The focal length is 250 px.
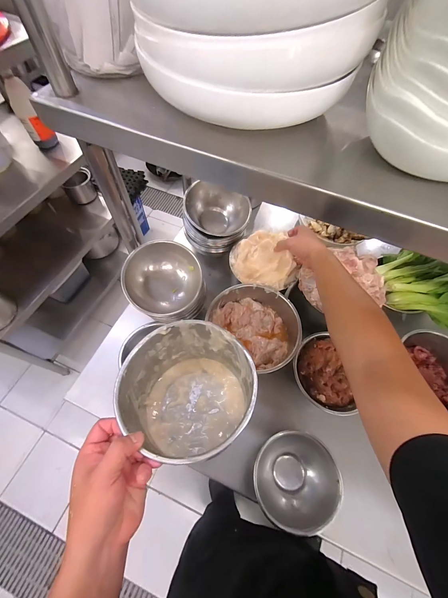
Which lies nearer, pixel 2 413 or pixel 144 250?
pixel 144 250

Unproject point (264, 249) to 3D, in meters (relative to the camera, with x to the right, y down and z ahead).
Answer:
(0.096, -0.117, 0.582)

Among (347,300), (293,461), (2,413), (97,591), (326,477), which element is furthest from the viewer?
(2,413)

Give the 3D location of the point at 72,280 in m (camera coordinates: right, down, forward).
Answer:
(-0.797, -0.096, 1.294)

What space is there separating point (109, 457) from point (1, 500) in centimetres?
142.8

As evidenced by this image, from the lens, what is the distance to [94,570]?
0.725 feet

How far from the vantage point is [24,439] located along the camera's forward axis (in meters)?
1.216

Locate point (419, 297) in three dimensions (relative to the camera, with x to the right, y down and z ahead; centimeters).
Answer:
(45.5, -0.3, 57.2)

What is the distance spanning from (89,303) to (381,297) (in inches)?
56.62

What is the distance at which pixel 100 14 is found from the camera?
0.833ft

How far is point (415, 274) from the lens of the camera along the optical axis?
59.5cm

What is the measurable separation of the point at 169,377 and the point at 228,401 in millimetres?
112

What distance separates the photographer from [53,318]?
1.263m

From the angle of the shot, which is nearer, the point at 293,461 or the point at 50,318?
the point at 293,461

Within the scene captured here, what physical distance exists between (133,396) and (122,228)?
310 mm

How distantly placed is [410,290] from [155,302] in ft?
1.922

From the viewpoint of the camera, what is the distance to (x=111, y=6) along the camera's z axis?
0.831ft

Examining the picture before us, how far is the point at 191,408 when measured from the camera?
15.76 inches

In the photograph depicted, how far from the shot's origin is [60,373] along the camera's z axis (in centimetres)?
130.0

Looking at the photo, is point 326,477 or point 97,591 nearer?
point 97,591

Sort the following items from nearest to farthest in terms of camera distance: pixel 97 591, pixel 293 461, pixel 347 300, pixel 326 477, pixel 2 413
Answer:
pixel 97 591 → pixel 347 300 → pixel 326 477 → pixel 293 461 → pixel 2 413

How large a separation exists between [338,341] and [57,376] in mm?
1459

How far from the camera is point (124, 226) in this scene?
473mm
